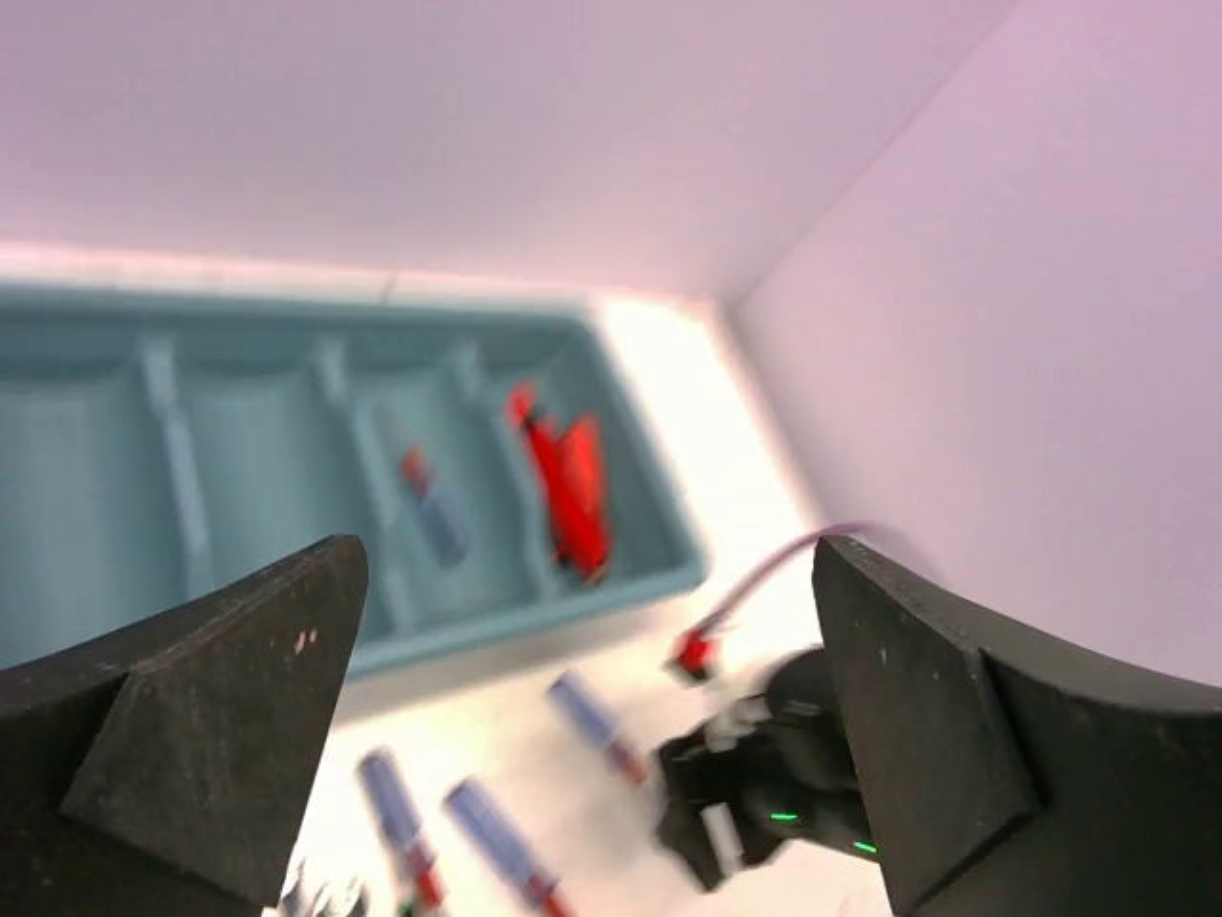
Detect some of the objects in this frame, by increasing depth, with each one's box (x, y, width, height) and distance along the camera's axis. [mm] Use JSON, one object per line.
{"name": "red connector", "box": [670, 629, 46, 55], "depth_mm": 473}
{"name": "gray plastic organizer tray", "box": [0, 285, 705, 391], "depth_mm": 474}

